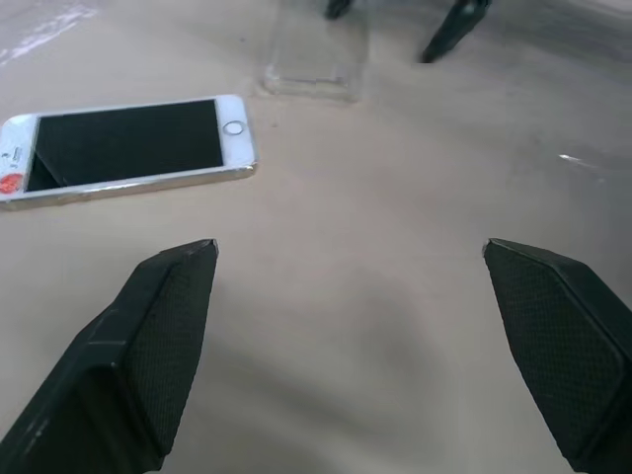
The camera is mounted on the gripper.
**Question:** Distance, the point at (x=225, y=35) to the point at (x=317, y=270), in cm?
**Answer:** I'd say 18.6 cm.

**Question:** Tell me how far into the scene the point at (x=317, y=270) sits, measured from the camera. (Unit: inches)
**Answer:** The depth is 6.3 in.

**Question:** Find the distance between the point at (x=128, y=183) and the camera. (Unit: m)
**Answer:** 0.177 m or so.

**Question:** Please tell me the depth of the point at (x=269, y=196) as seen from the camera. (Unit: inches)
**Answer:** I'd say 7.3 in.

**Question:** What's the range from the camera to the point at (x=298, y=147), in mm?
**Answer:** The depth is 203 mm.

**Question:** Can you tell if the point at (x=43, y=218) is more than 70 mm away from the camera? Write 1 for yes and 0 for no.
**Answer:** 1

